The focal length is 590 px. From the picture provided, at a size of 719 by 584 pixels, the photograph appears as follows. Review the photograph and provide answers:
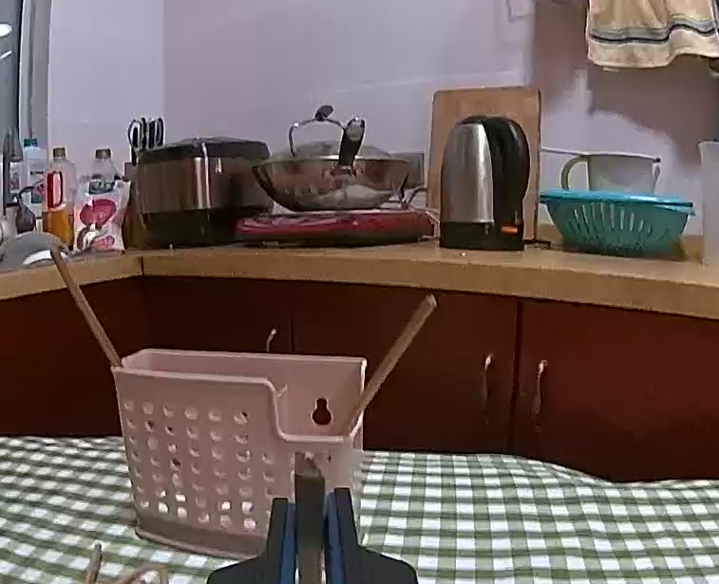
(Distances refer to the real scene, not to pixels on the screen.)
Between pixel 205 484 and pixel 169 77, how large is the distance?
172.8cm

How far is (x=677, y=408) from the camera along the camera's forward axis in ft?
2.106

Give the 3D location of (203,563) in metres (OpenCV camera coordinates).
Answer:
(-0.117, 0.205, 0.396)

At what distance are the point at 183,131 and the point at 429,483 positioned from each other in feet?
5.139

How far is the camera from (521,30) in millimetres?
1223

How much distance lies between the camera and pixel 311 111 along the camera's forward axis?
60.44 inches

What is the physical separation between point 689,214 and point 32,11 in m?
1.815

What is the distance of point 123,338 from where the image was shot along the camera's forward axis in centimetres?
106.3

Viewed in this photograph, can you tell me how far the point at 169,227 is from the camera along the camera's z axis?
1203mm

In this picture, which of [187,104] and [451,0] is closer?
[451,0]

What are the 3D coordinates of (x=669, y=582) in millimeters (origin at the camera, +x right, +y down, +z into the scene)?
(239, 206, 352)

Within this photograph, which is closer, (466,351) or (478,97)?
(466,351)

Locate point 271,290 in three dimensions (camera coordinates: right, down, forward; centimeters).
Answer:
(-14.2, -0.4, 93.9)

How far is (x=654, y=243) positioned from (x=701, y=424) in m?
0.398

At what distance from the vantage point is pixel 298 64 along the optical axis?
153.4cm

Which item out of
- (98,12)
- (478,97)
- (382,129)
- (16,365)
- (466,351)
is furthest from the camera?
(98,12)

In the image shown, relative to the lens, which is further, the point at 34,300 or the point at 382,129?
the point at 382,129

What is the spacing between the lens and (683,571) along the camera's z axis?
365 mm

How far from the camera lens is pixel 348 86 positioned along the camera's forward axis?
1467mm

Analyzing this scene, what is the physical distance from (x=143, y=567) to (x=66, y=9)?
1685 millimetres

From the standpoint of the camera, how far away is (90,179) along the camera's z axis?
4.391ft

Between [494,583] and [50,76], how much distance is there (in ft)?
5.525

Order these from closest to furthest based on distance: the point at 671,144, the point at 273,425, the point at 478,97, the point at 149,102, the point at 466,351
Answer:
1. the point at 273,425
2. the point at 466,351
3. the point at 671,144
4. the point at 478,97
5. the point at 149,102
